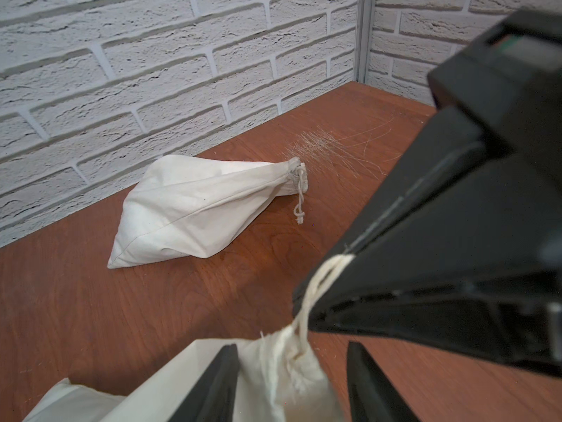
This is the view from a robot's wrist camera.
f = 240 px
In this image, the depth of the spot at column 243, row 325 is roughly 27 cm.
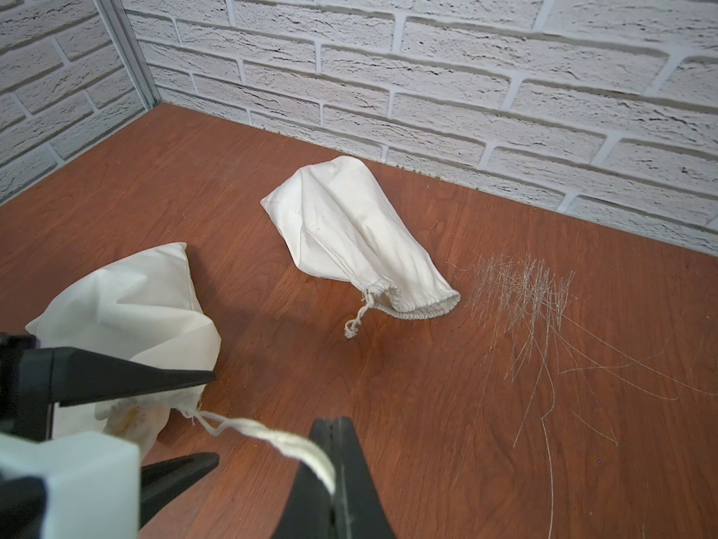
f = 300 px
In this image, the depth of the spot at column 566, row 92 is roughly 42 cm.
